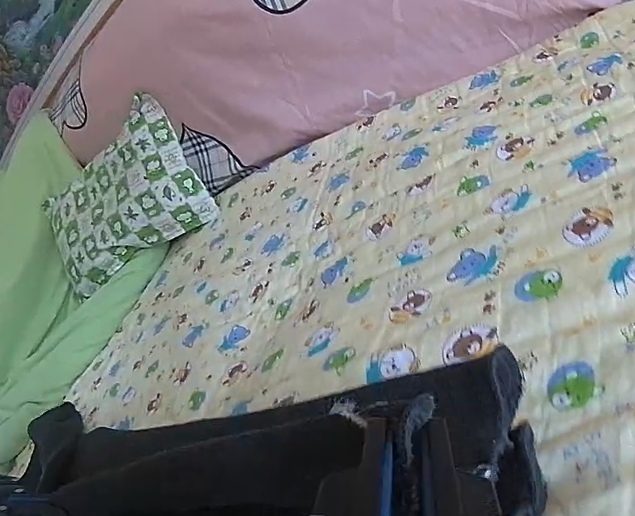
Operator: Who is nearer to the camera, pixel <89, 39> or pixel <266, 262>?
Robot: Pixel <266, 262>
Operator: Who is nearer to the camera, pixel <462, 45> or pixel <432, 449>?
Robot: Pixel <432, 449>
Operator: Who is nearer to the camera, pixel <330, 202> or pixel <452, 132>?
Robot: Pixel <452, 132>
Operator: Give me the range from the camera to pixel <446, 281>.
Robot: 30.7 centimetres
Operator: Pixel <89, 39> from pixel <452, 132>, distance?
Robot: 97.7 centimetres
